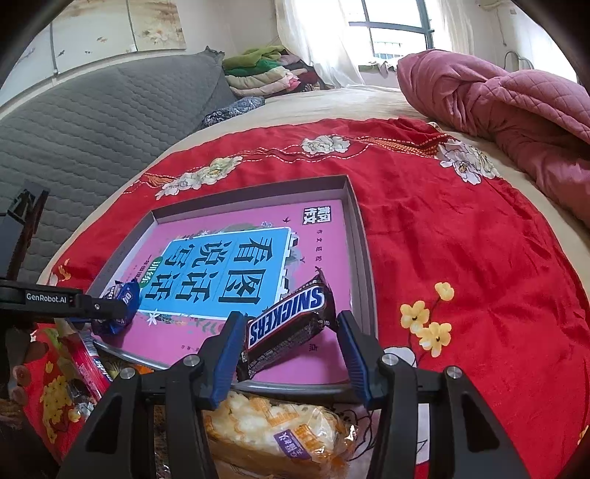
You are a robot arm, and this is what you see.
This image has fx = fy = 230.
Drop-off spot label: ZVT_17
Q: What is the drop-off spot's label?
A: The drop-off spot's label is ZVT_17.
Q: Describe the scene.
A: A black gripper with blue fingertips holds a dark-wrapped Snickers bar over a purple box lid with a grey rim. The lid and several snack packets are on a red floral cloth spread over a bed. Behind them are a grey quilted headboard, folded clothes, a bunched pink quilt and a bright window.
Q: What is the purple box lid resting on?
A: It is resting on a red cloth with embroidered flowers.
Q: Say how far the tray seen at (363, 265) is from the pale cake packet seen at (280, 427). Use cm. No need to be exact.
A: 12 centimetres.
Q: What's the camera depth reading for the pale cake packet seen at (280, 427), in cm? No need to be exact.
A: 7 centimetres.
